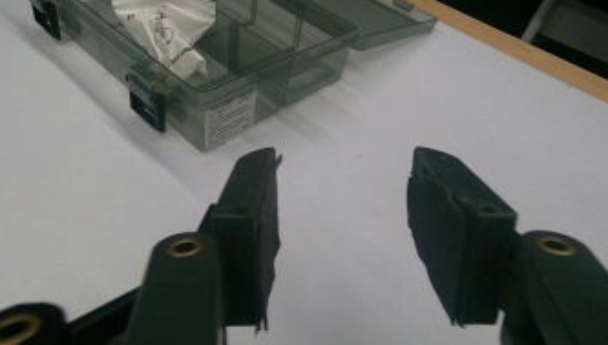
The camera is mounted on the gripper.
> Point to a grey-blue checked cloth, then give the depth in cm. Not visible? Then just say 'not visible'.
not visible
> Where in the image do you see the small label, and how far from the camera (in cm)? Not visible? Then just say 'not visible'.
229,119, 21.5 centimeters
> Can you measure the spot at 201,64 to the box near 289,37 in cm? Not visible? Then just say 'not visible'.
around 10.5 centimeters
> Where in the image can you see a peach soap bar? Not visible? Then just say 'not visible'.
not visible
